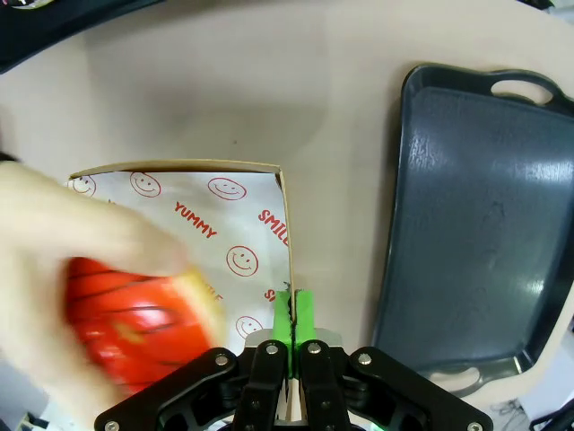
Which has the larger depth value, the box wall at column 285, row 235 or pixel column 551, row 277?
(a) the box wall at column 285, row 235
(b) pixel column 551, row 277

(b) pixel column 551, row 277

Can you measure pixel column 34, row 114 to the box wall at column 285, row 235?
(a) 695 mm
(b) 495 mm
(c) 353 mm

(c) 353 mm

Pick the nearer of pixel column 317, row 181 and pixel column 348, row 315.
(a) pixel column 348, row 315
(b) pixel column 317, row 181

(b) pixel column 317, row 181

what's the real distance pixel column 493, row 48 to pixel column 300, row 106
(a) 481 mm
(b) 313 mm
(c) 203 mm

(c) 203 mm

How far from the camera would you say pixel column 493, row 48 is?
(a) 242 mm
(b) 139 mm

(a) 242 mm

